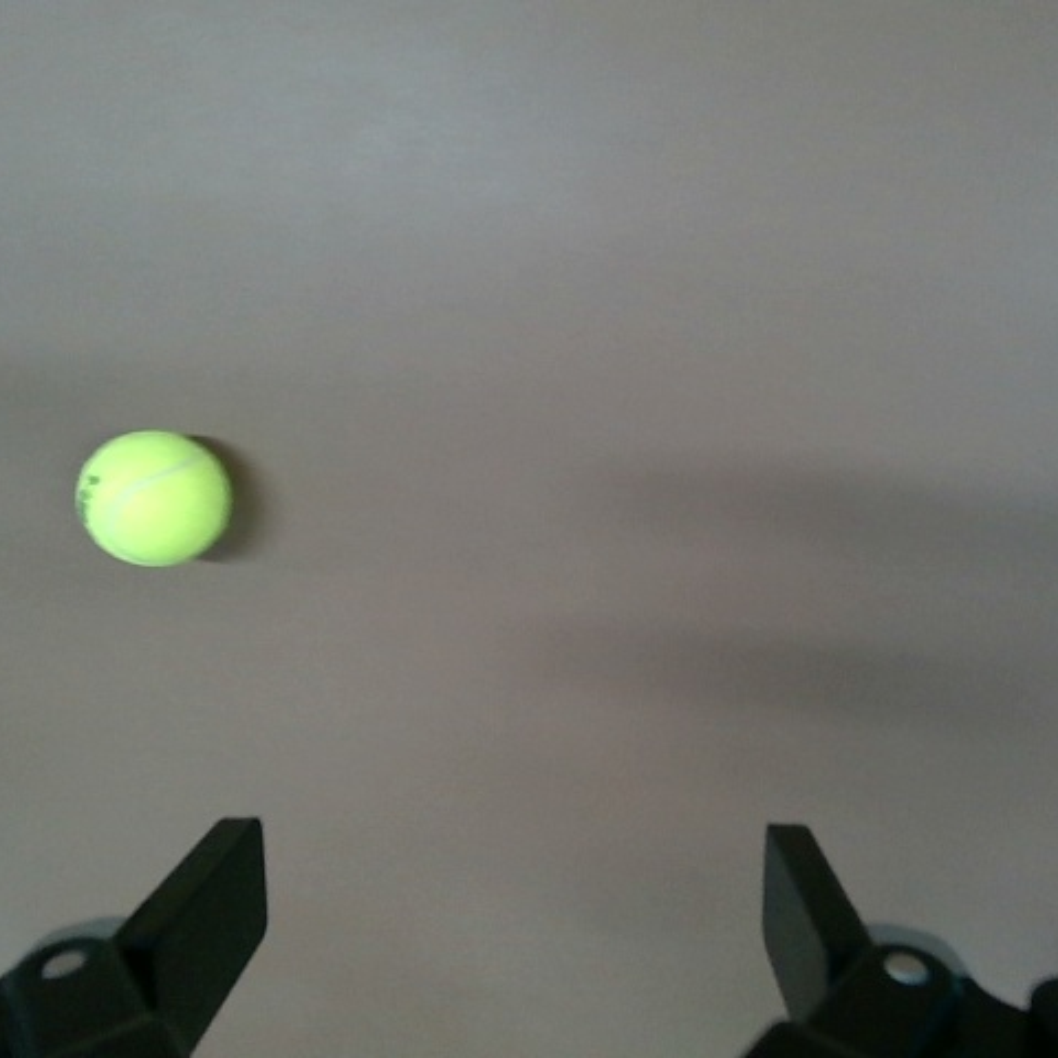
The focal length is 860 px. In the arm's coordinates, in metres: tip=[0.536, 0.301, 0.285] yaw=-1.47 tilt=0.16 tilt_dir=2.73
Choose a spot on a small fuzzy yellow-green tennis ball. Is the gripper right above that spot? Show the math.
Small fuzzy yellow-green tennis ball: pixel (155, 494)
Where the gripper would land: (594, 508)
Offset right in the image ≈ -0.201 m
Offset up in the image ≈ 0.019 m
Image right, in the arm's axes = (cos(yaw), sin(yaw)) = (cos(-1.47), sin(-1.47)) = (0.101, -0.995)
Image up, in the arm's axes = (-sin(yaw), cos(yaw)) = (0.995, 0.101)
Move = offset right × image right + offset up × image up = -0.201 × (0.101, -0.995) + 0.019 × (0.995, 0.101) = (-0.001, 0.202) m
Target = tip + move = (0.536, 0.301) + (-0.001, 0.202) = (0.535, 0.503) m
Distance to move = √((-0.001)² + 0.202²) = 0.202 m
Lined up (within 0.02 m)? 0.202 ≥ 0.02, so no
